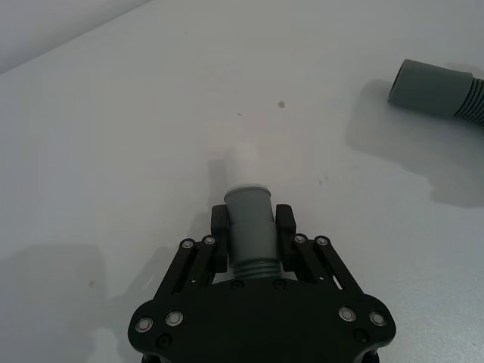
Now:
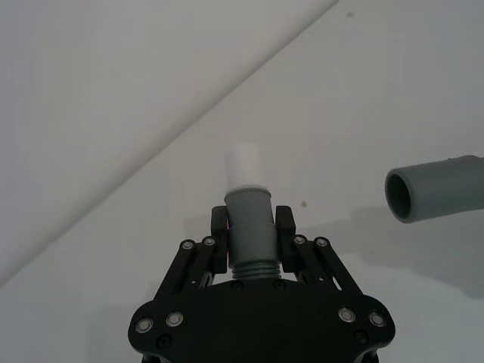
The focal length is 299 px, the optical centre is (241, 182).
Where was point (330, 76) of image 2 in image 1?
out of view
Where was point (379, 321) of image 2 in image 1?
on the gripper
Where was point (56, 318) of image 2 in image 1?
out of view
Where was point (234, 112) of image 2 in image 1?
out of view
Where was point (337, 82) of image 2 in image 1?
out of view
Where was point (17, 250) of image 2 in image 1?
out of view
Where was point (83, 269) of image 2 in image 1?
out of view
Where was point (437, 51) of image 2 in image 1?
out of view
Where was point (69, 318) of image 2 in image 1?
out of view
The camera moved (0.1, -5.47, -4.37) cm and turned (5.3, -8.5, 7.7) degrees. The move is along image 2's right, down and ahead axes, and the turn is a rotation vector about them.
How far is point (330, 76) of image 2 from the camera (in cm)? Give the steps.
Match in image 1: out of view, so can't triangulate
Depth ~ 28.5 cm
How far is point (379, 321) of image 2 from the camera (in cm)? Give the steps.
Match in image 1: it moves with the camera, so can't triangulate
Depth ~ 9.3 cm
